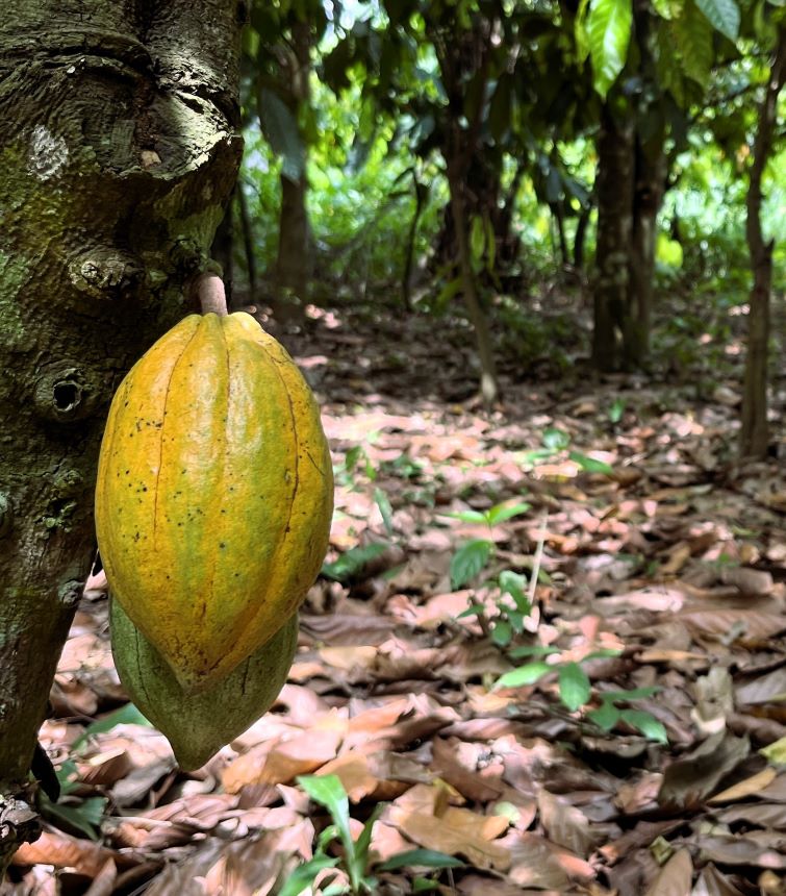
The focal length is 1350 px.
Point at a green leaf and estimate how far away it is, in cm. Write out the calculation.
Location: (282, 132)
Edge pixels: (263, 88), (300, 177)
Apparent size = √((300 - 263)² + (177 - 88)²) = 96 px
Actual size ≈ 22.6 cm
Depth = focal length · actual size / apparent size = 1350 · 22.6 / 96 = 317.8 cm
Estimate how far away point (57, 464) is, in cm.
173.9
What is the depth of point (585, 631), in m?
2.916
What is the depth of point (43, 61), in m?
1.696
